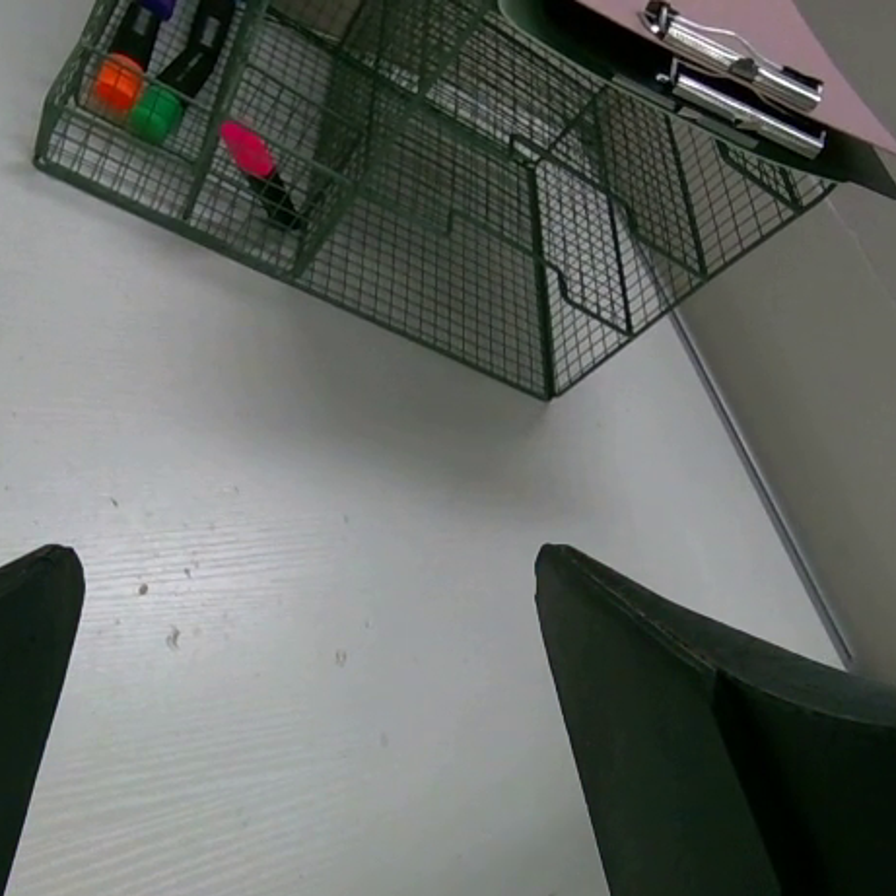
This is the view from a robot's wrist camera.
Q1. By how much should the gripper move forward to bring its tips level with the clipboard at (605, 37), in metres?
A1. 0.287 m

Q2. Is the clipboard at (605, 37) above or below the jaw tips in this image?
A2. Above

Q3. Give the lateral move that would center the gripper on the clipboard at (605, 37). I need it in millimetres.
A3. Right: 129 mm

